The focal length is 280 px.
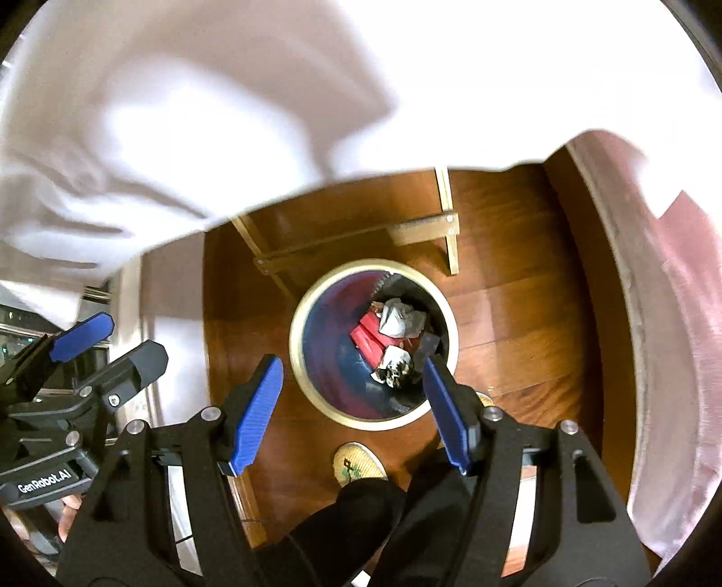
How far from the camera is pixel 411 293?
0.53m

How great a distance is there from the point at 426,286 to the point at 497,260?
29.8 cm

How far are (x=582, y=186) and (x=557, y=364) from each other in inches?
15.07

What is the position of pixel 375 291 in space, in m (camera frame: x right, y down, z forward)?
(0.042, 0.017, 0.546)

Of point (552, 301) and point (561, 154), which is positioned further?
point (552, 301)

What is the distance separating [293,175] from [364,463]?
598 mm

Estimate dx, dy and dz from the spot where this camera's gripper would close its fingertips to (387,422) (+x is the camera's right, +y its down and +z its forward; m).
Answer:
(0.043, 0.149, 0.204)

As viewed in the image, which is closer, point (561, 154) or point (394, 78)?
point (394, 78)

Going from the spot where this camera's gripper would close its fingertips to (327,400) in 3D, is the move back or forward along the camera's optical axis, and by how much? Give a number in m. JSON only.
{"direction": "forward", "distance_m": 0.260}

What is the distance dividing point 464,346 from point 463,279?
0.467 ft

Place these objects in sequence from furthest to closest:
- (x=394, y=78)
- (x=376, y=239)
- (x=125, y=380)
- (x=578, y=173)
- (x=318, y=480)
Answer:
(x=318, y=480)
(x=376, y=239)
(x=578, y=173)
(x=125, y=380)
(x=394, y=78)

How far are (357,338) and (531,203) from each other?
20.31 inches

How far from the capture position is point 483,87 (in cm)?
6.3

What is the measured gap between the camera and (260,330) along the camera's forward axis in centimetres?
69.5

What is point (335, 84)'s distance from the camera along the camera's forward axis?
0.06 meters

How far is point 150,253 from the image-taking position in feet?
1.68

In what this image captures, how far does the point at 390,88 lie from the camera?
0.07m

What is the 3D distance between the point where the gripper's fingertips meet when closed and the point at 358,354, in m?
0.48

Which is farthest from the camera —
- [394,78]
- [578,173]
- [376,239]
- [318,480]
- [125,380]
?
[318,480]

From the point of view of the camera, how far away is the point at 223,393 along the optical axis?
0.65 metres

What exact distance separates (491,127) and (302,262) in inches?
18.65

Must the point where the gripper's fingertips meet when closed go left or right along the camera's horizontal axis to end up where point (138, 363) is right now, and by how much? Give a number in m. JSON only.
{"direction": "left", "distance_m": 0.101}

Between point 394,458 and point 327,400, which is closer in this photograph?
point 327,400

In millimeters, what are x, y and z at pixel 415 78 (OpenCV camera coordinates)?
(18, -59, 62)

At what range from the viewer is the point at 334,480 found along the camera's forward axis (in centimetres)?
56.3

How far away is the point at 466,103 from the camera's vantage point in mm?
72

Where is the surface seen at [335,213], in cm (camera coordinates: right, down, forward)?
(-4.7, -17.7, 69.6)
